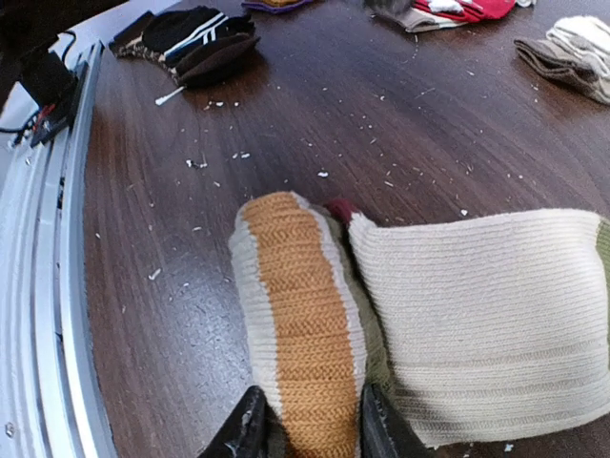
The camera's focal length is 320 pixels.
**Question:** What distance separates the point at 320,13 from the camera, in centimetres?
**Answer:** 27.4 centimetres.

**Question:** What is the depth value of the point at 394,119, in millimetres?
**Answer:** 175 millimetres.

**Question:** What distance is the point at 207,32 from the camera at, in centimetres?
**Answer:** 26.5 centimetres.

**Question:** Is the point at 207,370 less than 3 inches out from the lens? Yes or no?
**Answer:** No.

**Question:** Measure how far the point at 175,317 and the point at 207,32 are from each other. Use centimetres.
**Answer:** 26.5 centimetres.

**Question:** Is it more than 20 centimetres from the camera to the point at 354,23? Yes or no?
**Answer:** Yes.

